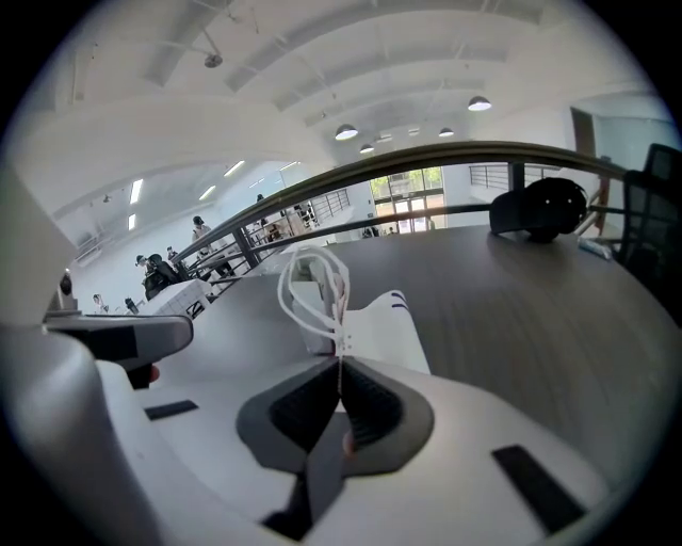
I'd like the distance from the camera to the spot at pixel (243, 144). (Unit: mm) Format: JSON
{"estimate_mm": 2227}
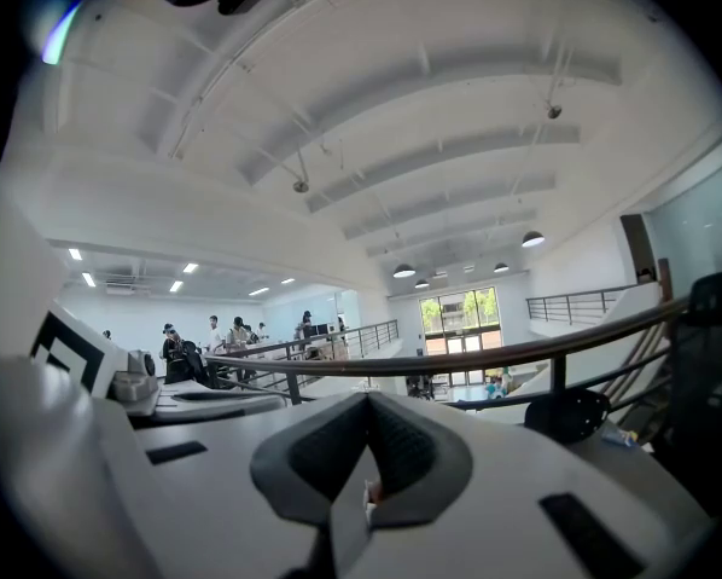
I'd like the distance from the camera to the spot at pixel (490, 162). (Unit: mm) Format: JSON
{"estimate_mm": 2717}
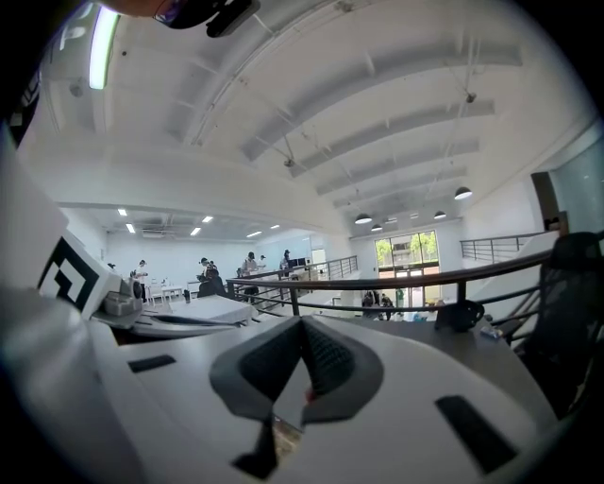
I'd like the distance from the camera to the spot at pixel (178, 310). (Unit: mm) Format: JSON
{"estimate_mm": 1143}
